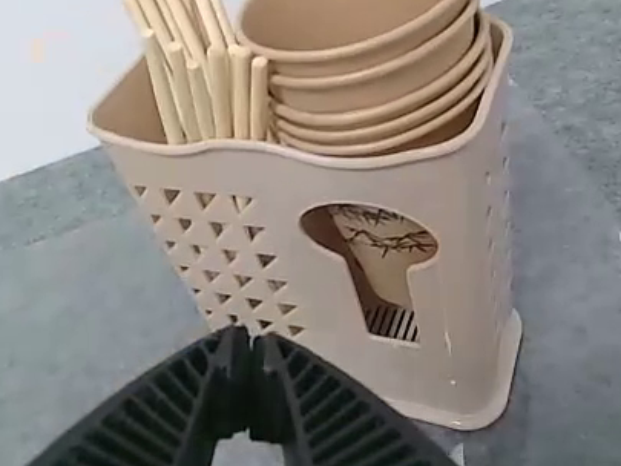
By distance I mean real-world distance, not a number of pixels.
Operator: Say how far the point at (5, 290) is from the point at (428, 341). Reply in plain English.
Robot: 29.5 cm or so.
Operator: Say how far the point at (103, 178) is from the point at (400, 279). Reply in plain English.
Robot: 31.8 cm or so.
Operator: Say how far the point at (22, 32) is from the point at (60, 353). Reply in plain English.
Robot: 23.1 cm or so.
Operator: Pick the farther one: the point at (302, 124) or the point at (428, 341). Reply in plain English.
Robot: The point at (428, 341) is the more distant one.
